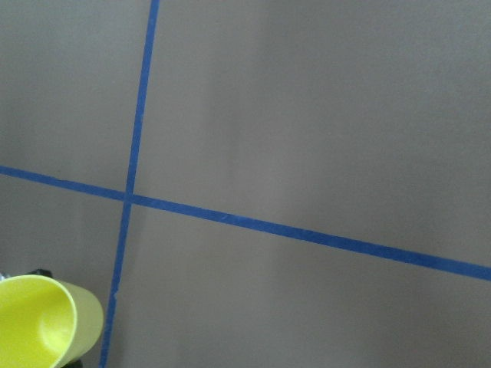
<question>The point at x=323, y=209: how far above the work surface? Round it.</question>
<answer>0 cm</answer>
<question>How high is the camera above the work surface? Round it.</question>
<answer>31 cm</answer>
